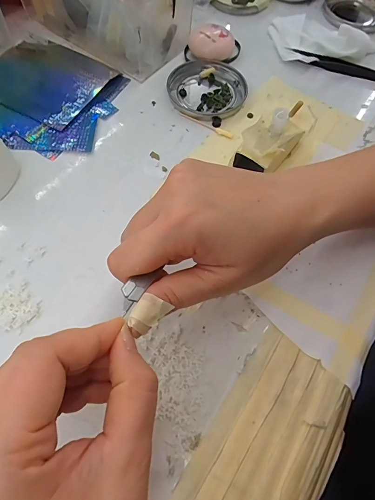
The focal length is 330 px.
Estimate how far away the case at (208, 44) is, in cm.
35.2
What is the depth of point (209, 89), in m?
0.328
